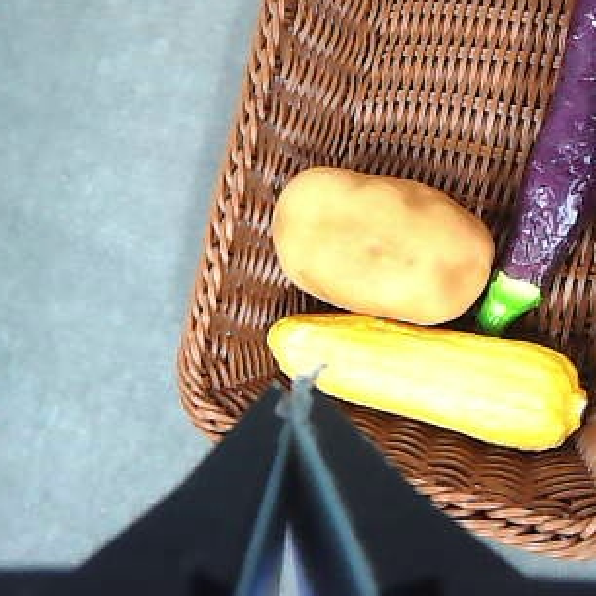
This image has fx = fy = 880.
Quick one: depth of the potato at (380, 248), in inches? Approx. 13.3 in.
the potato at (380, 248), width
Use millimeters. Approx. 55 mm.
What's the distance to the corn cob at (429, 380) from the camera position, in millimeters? Approx. 345 mm.
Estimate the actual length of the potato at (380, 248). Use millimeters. Approx. 90 mm.
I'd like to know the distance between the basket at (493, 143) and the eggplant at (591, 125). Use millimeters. Approx. 55 mm.
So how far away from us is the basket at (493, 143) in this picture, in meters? Approx. 0.388 m.
